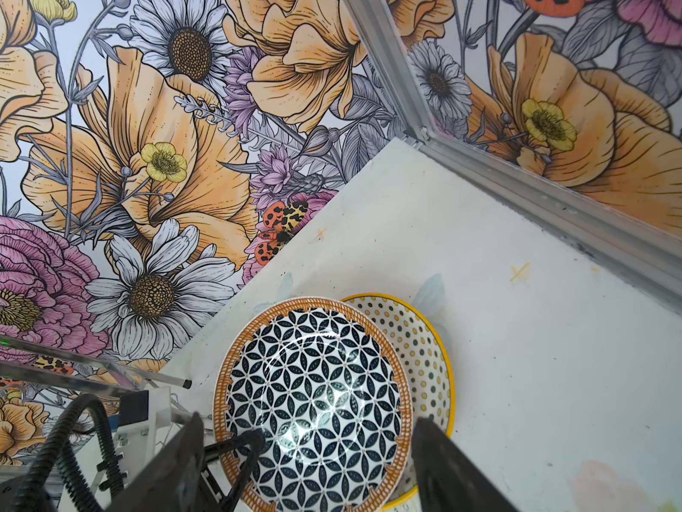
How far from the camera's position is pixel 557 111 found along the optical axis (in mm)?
311

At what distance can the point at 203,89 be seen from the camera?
39.5 cm

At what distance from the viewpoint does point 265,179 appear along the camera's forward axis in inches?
19.73

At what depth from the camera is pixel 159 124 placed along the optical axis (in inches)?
15.44

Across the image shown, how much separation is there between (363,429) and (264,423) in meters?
0.101

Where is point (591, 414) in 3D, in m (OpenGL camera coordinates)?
(0.189, -0.113, -0.237)

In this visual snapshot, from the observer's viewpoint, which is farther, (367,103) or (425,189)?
(367,103)

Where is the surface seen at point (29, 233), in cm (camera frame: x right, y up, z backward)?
(-47.6, 3.3, -38.6)

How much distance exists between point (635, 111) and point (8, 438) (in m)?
1.157

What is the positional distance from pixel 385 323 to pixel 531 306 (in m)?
0.139

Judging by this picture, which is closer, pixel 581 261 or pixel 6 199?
pixel 581 261

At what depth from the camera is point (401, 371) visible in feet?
0.925

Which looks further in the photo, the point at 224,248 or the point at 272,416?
the point at 224,248

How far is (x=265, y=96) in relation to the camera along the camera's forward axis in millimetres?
435

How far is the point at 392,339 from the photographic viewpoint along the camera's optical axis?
33.3 cm

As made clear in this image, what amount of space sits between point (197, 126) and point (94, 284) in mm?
326

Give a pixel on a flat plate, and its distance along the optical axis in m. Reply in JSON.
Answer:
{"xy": [424, 354], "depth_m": 0.306}

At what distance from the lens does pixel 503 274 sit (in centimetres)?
32.1
